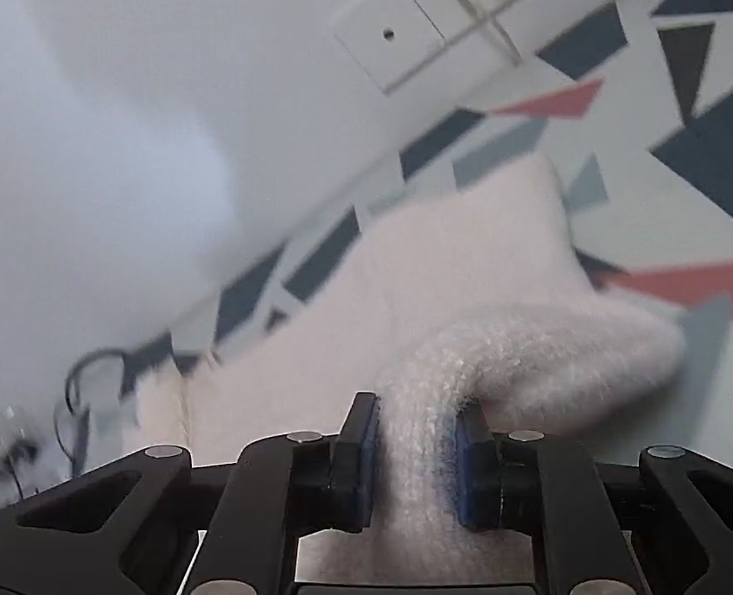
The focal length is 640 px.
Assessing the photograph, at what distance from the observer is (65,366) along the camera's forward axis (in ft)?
2.747

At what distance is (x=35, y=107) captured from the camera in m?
0.641

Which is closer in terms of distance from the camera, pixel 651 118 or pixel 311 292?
pixel 651 118

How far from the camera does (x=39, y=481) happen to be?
0.774 metres

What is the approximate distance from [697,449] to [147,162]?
2.069ft

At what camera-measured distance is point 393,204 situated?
0.610 meters

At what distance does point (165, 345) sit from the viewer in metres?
0.778

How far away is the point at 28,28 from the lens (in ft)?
1.934

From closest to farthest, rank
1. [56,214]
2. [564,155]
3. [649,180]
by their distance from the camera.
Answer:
[649,180]
[564,155]
[56,214]

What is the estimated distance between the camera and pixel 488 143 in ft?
1.843

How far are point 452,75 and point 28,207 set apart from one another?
0.528 metres

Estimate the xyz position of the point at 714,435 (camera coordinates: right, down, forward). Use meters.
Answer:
(0.149, 0.063, 0.245)

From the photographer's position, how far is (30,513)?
0.073 metres

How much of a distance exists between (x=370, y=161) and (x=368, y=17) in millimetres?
162

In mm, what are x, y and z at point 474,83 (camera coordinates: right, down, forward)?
(115, -230, 657)

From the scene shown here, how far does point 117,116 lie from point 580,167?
1.622 ft

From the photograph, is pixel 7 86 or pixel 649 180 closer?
pixel 649 180

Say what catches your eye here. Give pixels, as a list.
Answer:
- cloth [460, 264]
